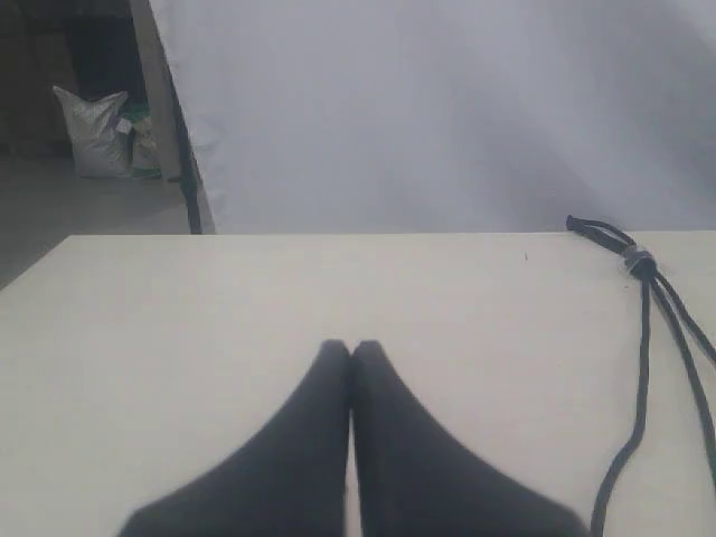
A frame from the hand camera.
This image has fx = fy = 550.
[request] quick check: the white sack at (95, 128) or point (34, 378) closer to cam?
A. the white sack at (95, 128)
B. point (34, 378)
[reply] B.
[request] Taking point (328, 462) as the closer one, how much farther is point (336, 197)?
A. 96.8 cm
B. 67.3 cm
C. 139.1 cm
[reply] A.
[request] I need to know which of point (402, 128) and point (427, 340) is farther from the camera.
A. point (427, 340)
B. point (402, 128)
[reply] B.
[request] Distance of point (336, 197) relative to the white sack at (95, 128)?
A. 99.7 cm
B. 178.6 cm
C. 319.9 cm
D. 573.2 cm
[reply] C.
[request] Depth of point (618, 185) from the viewer?
A. 64.0 cm
B. 201.4 cm
C. 93.8 cm
D. 137.5 cm
[reply] C.
[request] Is the camera more than 200 cm away from point (492, 53)?
A. No
B. Yes
[reply] A.
[request] I need the actual distance from point (427, 340) to point (34, 378), not the on-screen one.
A. 8.9 cm
B. 33.9 cm
C. 4.6 cm
D. 17.3 cm
[reply] B.
